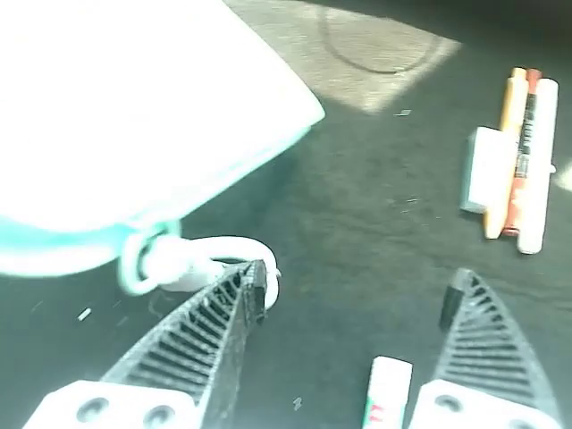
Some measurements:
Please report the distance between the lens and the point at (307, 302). 0.271m.
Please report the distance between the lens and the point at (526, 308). 0.274m.
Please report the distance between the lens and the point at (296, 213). 0.295m.
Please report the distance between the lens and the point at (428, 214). 0.297m.
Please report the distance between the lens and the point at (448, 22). 0.365m.
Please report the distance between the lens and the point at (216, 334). 0.099m.
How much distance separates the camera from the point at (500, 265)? 0.284m.
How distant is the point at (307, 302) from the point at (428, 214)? 0.111m.
